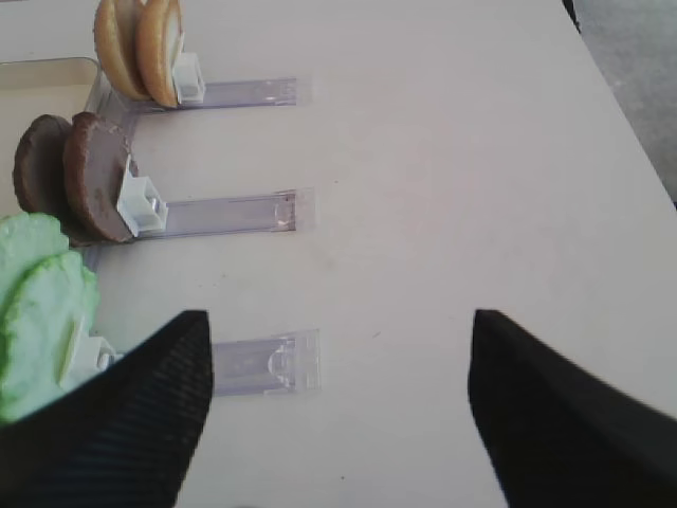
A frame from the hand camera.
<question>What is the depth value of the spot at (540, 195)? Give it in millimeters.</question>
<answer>409</answer>
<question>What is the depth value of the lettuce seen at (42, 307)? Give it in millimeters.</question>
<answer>267</answer>
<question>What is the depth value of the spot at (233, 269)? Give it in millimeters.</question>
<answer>381</answer>
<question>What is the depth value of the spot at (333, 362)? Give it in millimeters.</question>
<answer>335</answer>
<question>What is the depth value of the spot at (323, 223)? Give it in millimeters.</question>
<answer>402</answer>
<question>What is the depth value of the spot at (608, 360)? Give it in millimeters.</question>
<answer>329</answer>
